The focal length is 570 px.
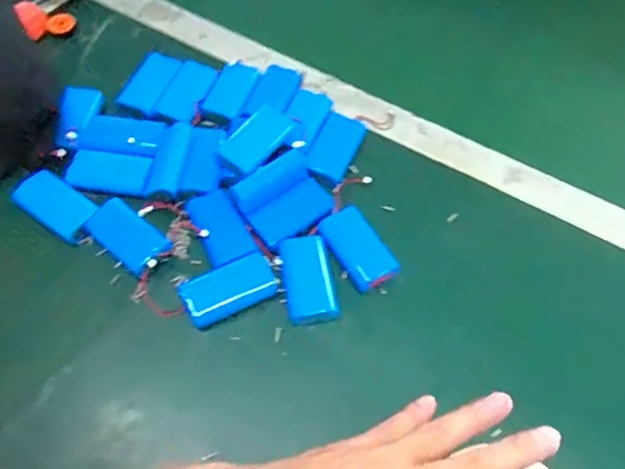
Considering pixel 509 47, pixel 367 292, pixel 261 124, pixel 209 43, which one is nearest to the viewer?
pixel 367 292

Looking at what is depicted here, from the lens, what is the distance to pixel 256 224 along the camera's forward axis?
46.2cm

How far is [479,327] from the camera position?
0.46 meters

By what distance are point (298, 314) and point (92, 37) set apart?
37.5 cm

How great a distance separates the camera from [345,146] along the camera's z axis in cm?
51.0

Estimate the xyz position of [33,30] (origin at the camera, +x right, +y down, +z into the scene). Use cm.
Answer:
(-26.8, -19.6, 55.5)

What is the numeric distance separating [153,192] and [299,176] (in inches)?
4.73

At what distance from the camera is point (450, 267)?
46.6cm

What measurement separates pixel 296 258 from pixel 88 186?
18.3cm

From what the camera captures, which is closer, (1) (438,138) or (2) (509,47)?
(1) (438,138)

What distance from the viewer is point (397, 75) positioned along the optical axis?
937mm

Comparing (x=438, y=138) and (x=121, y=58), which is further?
(x=121, y=58)

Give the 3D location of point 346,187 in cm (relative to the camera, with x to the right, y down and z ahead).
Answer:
(2.9, -4.0, 49.0)

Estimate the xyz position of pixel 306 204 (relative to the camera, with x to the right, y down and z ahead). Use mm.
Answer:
(-5, -25, 475)

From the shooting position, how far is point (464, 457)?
0.27 meters

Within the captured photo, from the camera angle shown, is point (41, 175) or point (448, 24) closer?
point (41, 175)

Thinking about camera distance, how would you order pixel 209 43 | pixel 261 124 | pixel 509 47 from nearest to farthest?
pixel 261 124 < pixel 209 43 < pixel 509 47

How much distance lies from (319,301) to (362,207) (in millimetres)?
95

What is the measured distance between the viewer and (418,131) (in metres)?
0.54

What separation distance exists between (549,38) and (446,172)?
1.506ft

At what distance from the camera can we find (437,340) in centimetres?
45.4

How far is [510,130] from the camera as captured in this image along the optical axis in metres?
0.92

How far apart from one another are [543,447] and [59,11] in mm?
586
